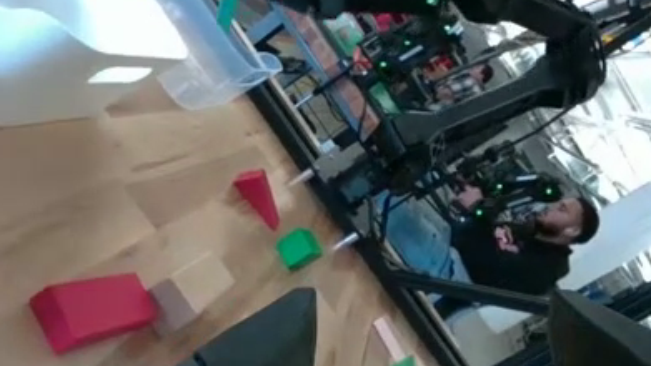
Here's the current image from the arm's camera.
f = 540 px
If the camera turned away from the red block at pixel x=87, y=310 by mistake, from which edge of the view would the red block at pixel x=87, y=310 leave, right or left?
Left
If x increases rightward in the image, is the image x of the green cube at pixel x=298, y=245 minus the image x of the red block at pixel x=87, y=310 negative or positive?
Positive
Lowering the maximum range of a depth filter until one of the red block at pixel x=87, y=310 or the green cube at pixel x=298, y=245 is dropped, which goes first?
The green cube
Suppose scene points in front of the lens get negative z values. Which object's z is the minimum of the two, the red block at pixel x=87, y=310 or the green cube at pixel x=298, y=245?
The green cube
